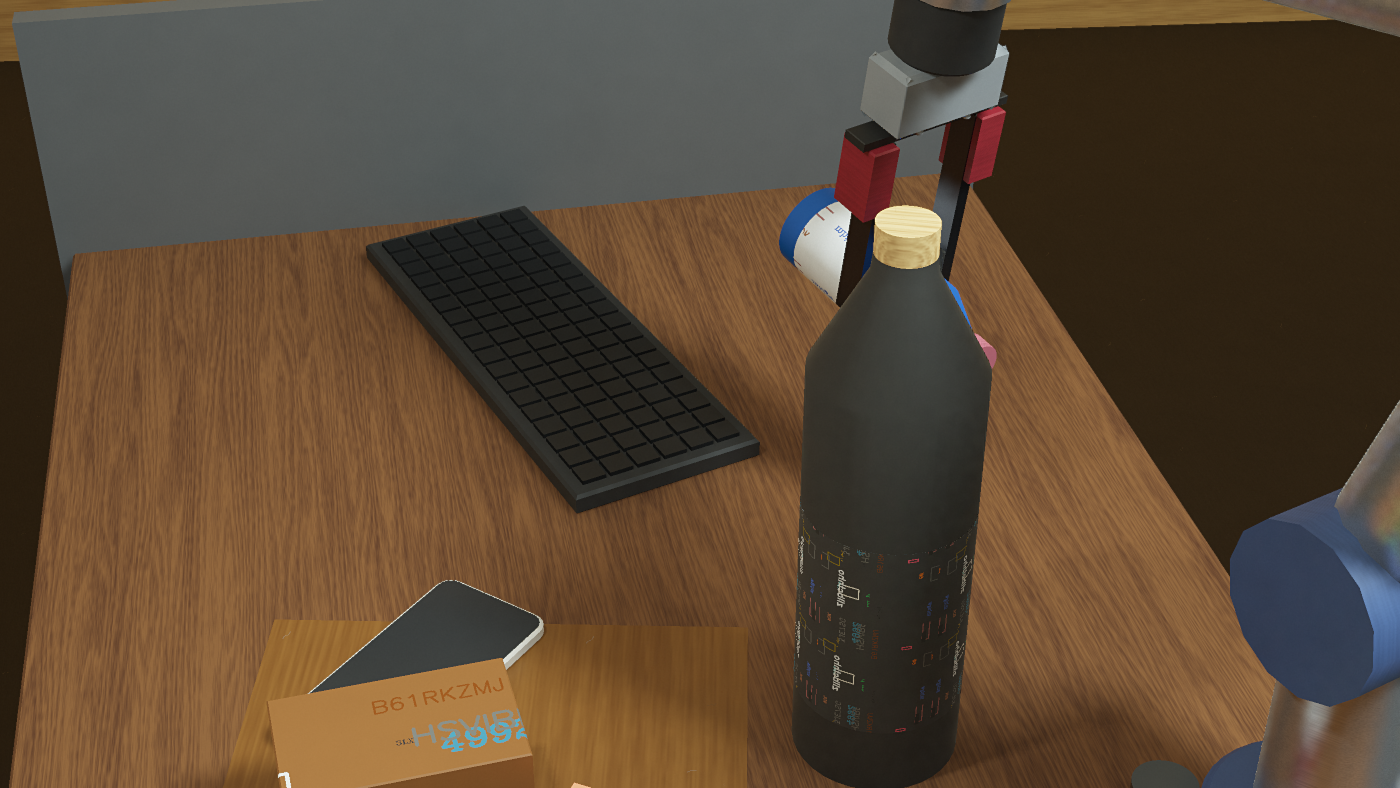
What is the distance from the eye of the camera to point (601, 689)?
110.1 centimetres

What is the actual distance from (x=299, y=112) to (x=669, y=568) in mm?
503

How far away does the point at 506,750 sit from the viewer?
3.115ft

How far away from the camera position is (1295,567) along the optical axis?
870mm

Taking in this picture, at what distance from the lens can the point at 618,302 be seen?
4.648 ft

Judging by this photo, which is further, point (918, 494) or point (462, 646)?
point (462, 646)

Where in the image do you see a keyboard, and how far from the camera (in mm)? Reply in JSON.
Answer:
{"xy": [560, 358], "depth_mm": 1350}

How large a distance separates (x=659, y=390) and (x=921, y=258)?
444 millimetres

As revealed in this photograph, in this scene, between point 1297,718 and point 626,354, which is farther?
point 626,354

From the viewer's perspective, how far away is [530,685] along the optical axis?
3.622 ft

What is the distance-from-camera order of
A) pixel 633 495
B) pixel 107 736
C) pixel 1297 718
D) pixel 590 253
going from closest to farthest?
pixel 1297 718 → pixel 107 736 → pixel 633 495 → pixel 590 253

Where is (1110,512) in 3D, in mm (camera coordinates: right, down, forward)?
(253, 73, 1237)

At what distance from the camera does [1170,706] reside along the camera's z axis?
109.2 cm

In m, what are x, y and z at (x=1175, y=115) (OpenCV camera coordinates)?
(0.758, -0.444, 3.194)

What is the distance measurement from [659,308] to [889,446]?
53.9 cm

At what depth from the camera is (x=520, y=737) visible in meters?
0.957

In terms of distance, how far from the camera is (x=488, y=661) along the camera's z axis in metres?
1.002

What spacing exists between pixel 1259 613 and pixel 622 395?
52.4 cm
